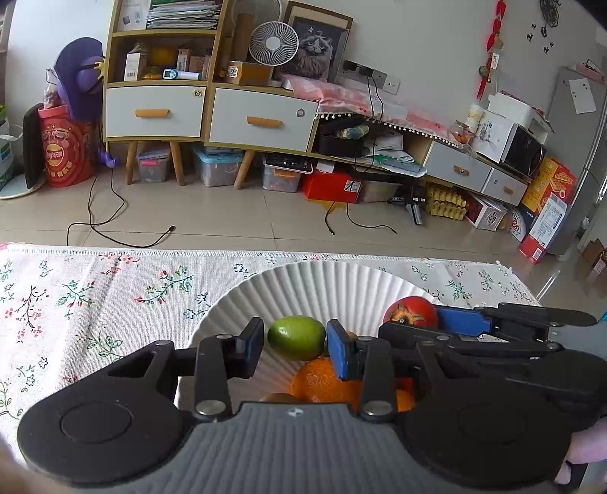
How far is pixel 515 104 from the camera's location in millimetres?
984

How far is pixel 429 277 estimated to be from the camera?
0.30 meters

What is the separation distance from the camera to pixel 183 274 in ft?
0.75

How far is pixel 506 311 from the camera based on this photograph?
0.14m

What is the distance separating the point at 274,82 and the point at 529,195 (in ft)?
5.68

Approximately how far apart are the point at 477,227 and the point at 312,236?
111.9cm

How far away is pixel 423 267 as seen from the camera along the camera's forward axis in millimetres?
315

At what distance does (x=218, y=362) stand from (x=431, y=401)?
0.213 ft

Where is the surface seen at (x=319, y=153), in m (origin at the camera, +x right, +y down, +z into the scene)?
(0.090, -0.398, 1.005)

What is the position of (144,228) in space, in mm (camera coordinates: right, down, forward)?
(-456, -96, 771)

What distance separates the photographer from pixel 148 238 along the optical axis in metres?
0.74

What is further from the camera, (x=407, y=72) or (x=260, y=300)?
(x=407, y=72)

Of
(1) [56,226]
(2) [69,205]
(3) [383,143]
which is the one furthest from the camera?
(3) [383,143]

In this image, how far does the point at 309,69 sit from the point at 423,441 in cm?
126.2

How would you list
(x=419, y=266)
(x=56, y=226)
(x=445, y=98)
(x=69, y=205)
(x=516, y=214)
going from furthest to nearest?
(x=516, y=214), (x=445, y=98), (x=69, y=205), (x=56, y=226), (x=419, y=266)

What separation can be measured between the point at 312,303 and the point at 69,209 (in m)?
0.99

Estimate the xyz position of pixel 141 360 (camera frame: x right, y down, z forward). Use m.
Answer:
(-0.052, 0.034, 0.082)

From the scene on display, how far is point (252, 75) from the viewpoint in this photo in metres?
0.79

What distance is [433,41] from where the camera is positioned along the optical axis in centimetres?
94.8

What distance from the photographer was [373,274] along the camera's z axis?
8.59 inches

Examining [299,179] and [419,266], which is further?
[299,179]

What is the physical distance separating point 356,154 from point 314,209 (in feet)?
0.89

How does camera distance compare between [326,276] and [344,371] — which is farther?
[326,276]
